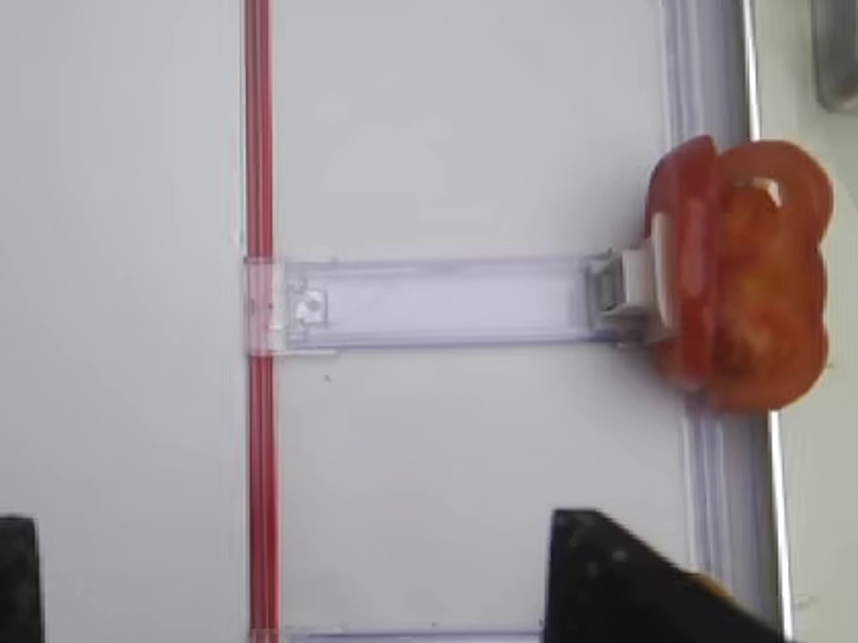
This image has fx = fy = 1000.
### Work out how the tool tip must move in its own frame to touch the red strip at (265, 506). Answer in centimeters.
Left: 0.7 cm / down: 12.7 cm / forward: 23.7 cm

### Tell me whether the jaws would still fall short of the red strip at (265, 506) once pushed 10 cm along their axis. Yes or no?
Yes

